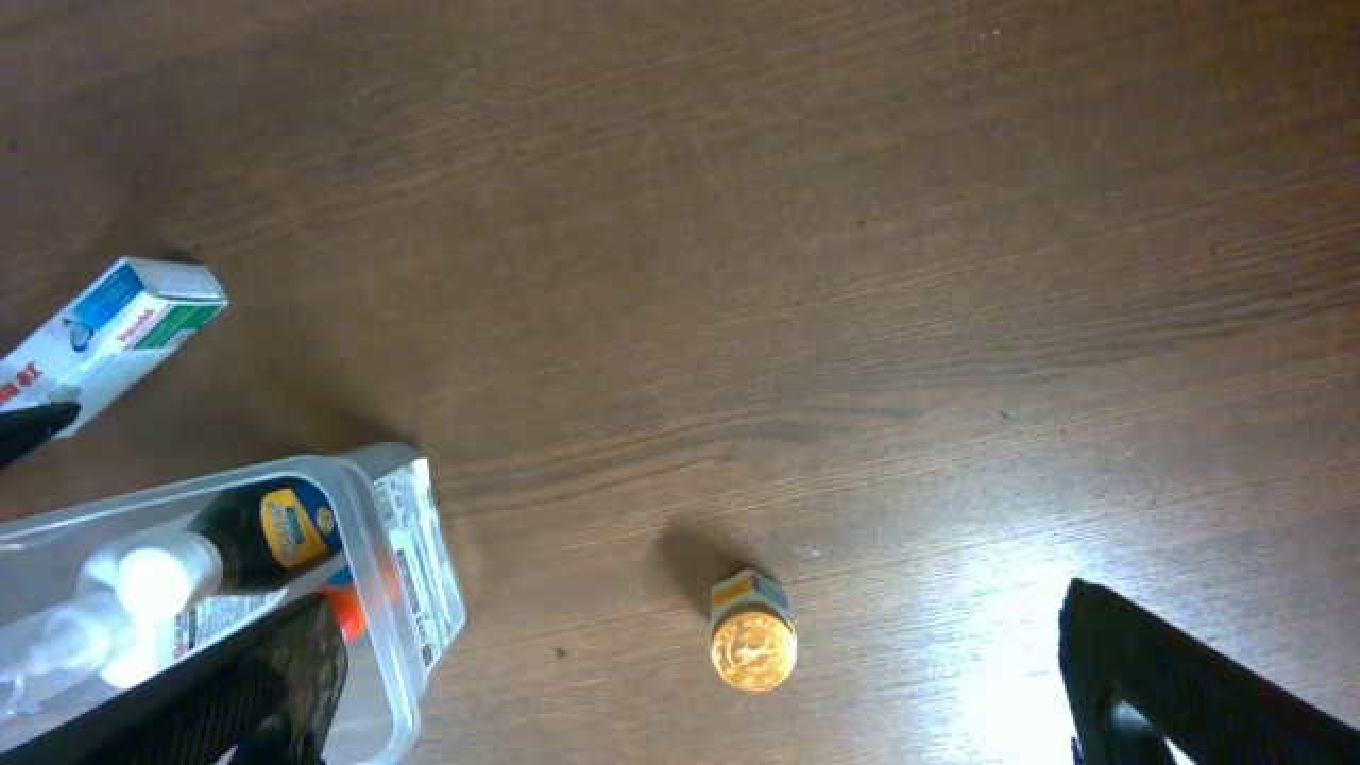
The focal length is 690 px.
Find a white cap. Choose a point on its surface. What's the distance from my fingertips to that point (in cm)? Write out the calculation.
Where the fingertips would meet: pixel (672, 633), depth ≈ 9.5 cm
White cap: pixel (166, 581), depth ≈ 25.6 cm
Forward = object depth - fingertip depth = 25.6 - 9.5 = 16.1 cm
Right of the fingertips ≈ -19.0 cm
Down from the fingertips ≈ 4.0 cm
Distance = √(forward² + right² + down²) = √(16.1² + (-19.0)² + 4.0²) = 25.2 cm
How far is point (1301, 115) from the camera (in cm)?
32.7
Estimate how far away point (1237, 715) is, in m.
0.064
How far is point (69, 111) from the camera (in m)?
0.361
